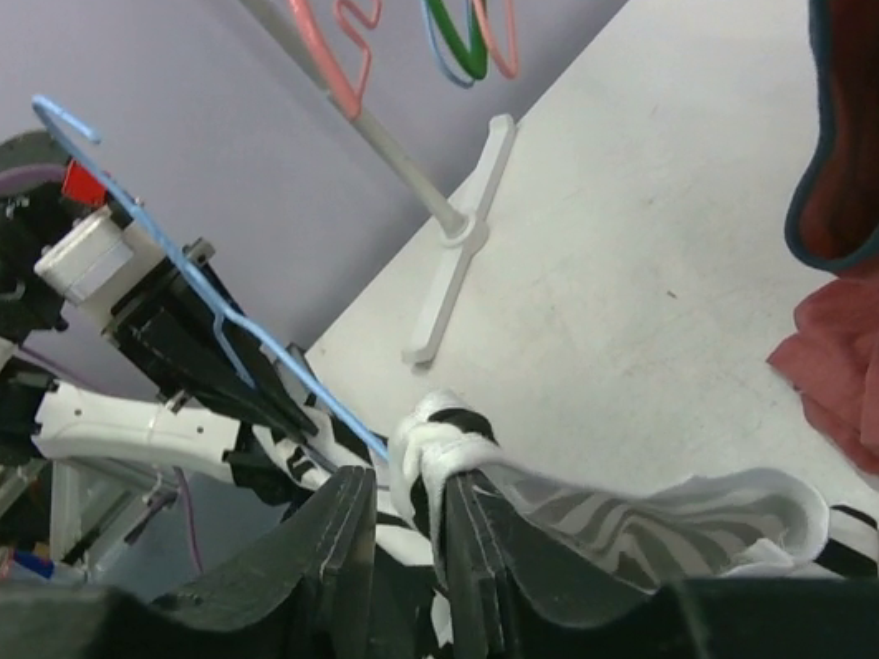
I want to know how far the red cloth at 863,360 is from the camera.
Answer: 0.419 metres
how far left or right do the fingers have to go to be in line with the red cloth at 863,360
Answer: 0.296 metres right
